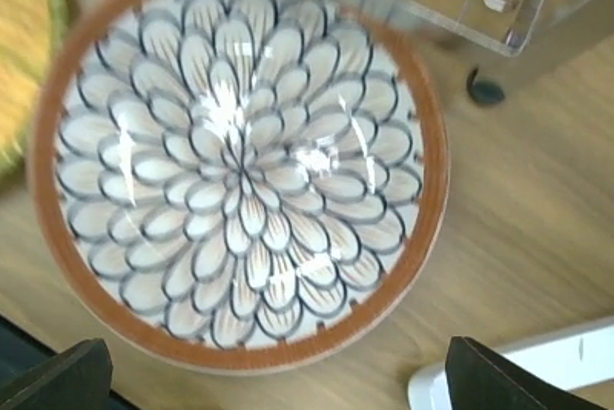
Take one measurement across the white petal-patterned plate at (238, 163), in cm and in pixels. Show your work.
True size ~ 20.4 cm
Edges: (46, 83), (422, 264)
Apparent size = sqrt((422 - 46)**2 + (264 - 83)**2) = 417 px
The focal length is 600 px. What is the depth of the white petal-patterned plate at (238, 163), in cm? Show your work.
Distance = focal length * true size / apparent size = 600 * 20.4 / 417 = 29.4 cm
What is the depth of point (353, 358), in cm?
34.1
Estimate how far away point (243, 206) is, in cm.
32.2
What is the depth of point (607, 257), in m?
0.341
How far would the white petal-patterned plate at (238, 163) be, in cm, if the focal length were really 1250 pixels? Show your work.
Distance = focal length * true size / apparent size = 1250 * 20.4 / 417 = 61.2 cm
